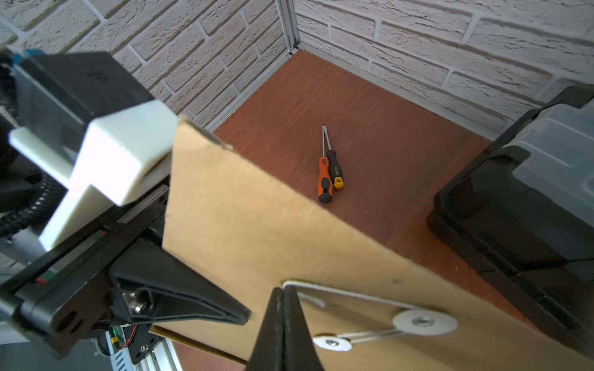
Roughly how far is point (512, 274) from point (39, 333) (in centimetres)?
40.4

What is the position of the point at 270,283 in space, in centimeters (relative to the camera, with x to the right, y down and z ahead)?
(-0.8, 4.8, 10.5)

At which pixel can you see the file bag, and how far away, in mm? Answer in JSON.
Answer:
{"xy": [256, 225], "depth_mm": 81}

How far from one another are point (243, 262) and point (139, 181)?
0.179 ft

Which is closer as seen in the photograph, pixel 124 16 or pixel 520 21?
pixel 520 21

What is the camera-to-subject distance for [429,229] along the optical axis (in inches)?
14.52

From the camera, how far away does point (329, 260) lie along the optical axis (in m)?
0.082

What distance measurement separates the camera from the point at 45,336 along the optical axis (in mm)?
99

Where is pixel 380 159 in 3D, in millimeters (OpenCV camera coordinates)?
(200, -44, 441)

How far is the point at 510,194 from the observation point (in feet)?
0.687

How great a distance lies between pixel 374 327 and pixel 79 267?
0.505 feet

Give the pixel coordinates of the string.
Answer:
(354, 294)

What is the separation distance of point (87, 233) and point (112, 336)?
1.596 ft

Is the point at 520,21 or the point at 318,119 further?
the point at 318,119

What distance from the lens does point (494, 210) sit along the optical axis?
0.218 meters

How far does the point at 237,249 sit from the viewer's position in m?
0.095

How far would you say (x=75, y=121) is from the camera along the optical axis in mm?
71

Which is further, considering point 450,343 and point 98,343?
point 98,343

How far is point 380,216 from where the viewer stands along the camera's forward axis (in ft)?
1.306
